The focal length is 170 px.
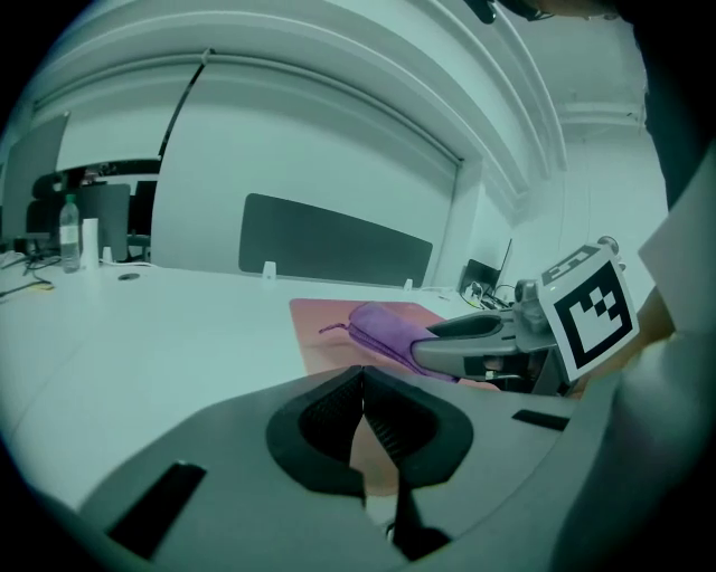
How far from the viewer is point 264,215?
0.431 metres

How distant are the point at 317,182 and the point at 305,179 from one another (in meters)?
0.054

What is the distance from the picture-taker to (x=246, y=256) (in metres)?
0.445

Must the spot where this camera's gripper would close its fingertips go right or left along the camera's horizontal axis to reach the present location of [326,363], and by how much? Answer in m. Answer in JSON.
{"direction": "left", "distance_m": 0.053}

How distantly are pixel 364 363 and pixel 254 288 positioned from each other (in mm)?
346

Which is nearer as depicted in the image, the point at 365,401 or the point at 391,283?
the point at 365,401

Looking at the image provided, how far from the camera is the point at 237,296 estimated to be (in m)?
0.336

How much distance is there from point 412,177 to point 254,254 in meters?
0.978

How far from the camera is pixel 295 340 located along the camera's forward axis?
25.2 cm

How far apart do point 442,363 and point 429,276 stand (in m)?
1.191

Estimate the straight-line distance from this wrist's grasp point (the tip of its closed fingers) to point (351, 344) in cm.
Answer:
16.8

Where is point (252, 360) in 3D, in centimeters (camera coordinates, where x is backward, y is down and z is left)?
(-18.6, 9.8, 13.8)

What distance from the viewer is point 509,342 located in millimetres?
99

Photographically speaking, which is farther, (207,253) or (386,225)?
(386,225)

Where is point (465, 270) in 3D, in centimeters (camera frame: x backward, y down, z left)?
(-101.5, -9.0, -70.9)

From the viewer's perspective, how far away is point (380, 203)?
884mm

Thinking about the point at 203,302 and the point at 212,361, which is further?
the point at 203,302

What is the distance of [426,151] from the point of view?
90.6 cm

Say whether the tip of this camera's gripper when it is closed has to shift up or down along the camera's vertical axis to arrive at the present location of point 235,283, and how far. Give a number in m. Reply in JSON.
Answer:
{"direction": "up", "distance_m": 0.057}

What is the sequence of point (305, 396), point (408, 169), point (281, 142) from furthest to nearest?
point (408, 169)
point (281, 142)
point (305, 396)

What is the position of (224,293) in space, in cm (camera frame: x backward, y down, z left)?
(-33.2, 2.1, 31.4)

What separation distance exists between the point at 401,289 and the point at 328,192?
58.0cm

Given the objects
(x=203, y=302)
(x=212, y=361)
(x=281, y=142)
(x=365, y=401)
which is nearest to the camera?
(x=365, y=401)

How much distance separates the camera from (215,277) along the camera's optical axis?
15.74 inches

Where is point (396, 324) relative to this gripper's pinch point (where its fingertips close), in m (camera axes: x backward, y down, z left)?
(-0.070, -0.009, -0.033)

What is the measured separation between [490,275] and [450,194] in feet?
2.360

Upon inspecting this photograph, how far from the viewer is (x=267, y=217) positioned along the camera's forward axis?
0.437 meters
